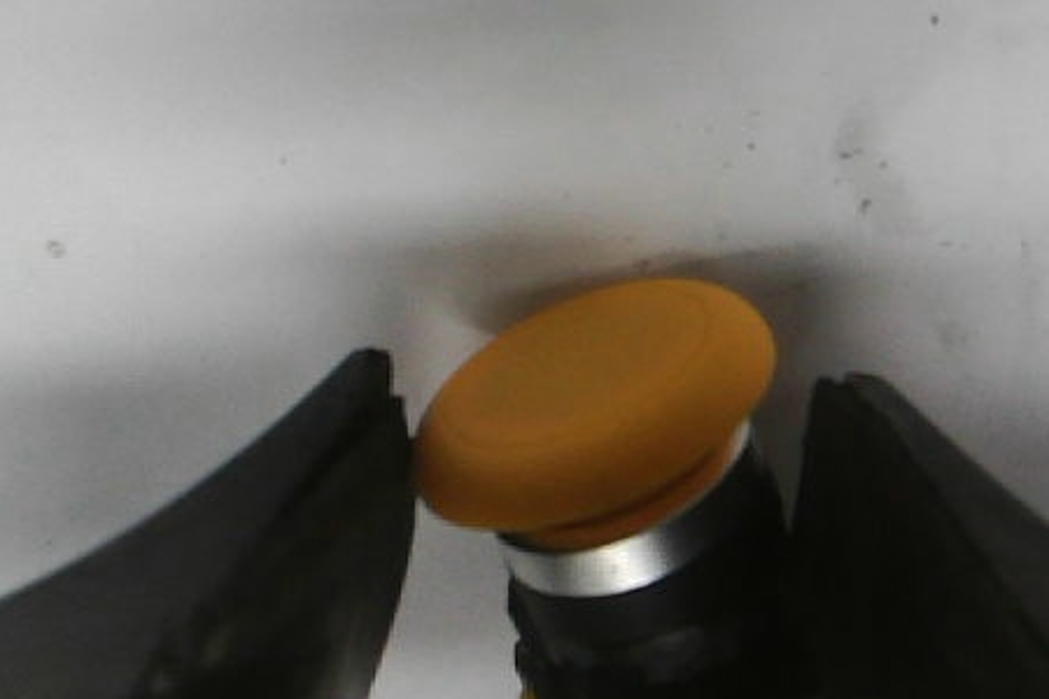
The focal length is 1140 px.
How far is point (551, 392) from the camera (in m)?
0.115
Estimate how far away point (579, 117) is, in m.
0.129
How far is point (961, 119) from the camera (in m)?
0.134
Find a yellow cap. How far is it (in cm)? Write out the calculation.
Position in the image: (595, 415)
Edges: (429, 502), (771, 331)
Size in the image = √((771 − 429)² + (502 − 331)²) = 382 px
Real size ≈ 3.9 cm
Depth = focal length × real size / size in the image = 1140 × 3.9 / 382 = 11.6 cm
